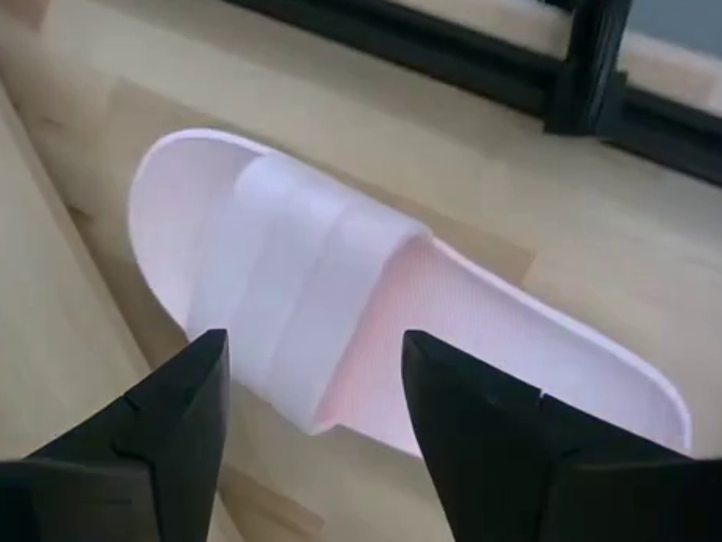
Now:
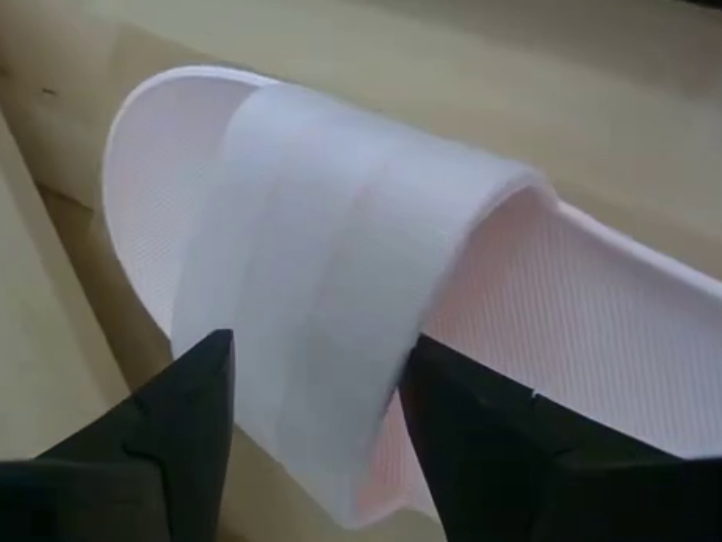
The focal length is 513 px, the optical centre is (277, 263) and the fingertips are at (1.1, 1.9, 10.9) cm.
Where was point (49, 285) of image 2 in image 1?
[85, 280]
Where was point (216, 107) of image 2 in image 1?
[220, 163]
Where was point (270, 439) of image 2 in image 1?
[260, 386]
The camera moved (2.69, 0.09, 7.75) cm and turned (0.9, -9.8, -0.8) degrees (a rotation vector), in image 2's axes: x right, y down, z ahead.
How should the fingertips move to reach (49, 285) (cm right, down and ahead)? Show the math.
In image 1: (85, 280)
Lens distortion: small
Corrected for the turn = (85, 280) rotated by (-0.9, 9.8, 0.8) degrees = (180, 285)
Shift in x = 180 - 49 = 131 px
Pixels from centre = 180 - 277 = -97 px
Depth = (focal length · move right - pixels from centre · move ahead) / shift = (513 · 2.69 - (-97) · 7.75) / 131 = (1379.97 - (-751.75)) / 131 = 2131.72 / 131 = 16.3 cm
Right of the camera = (x - centre x) · depth / focal length = (49 - 277) · 16.3 / 513 = -7.2 cm
Down from the camera = (y - centre y) · depth / focal length = (285 - 263) · 16.3 / 513 = 0.7 cm
From the fingertips = (right, down, depth) - fingertips = (-7.2, 0.7, 16.3) - (1.1, 1.9, 10.9) = (-8.3, -1.2, 5.4) cm
Between the fingers? no
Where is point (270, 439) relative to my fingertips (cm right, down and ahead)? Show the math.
In image 1: (260, 386)
Lens distortion: small
Corrected for the turn = (260, 386) rotated by (-0.9, 9.8, 0.8) degrees = (347, 396)
Shift in x = 347 - 270 = 77 px
Pixels from centre = 347 - 277 = 70 px
Depth = (focal length · move right - pixels from centre · move ahead) / shift = (513 · 2.69 - 70 · 7.75) / 77 = (1379.97 - 542.5) / 77 = 837.47 / 77 = 10.9 cm
Right of the camera = (x - centre x) · depth / focal length = (270 - 277) · 10.9 / 513 = -0.1 cm
Down from the camera = (y - centre y) · depth / focal length = (439 - 263) · 10.9 / 513 = 3.7 cm
From the fingertips = (right, down, depth) - fingertips = (-0.1, 3.7, 10.9) - (1.1, 1.9, 10.9) = (-1.2, 1.8, 0.0) cm
Between the fingers? maybe
